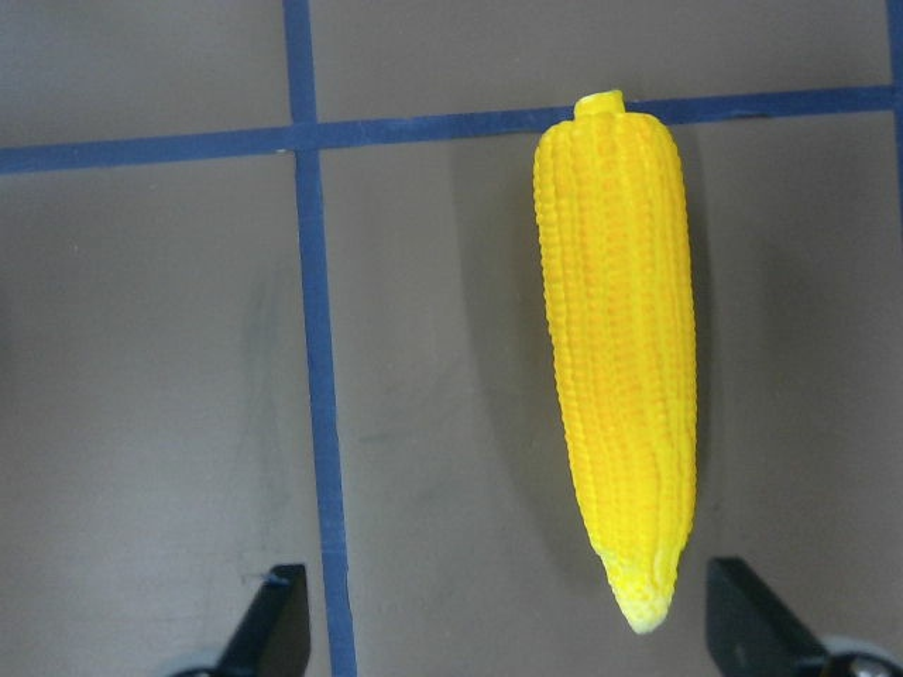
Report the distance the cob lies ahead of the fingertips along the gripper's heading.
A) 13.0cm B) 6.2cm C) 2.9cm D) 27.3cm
B
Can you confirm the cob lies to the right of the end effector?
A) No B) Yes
B
